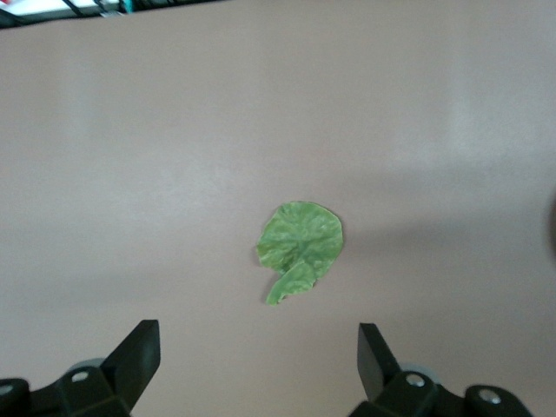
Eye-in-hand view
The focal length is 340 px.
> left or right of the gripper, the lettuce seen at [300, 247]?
It's right for the lettuce seen at [300, 247].
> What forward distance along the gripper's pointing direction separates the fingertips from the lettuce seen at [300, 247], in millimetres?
That'd be 280 mm.
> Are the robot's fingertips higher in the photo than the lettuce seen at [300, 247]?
No.
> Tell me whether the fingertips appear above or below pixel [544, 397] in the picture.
In the picture, the fingertips are above pixel [544, 397].
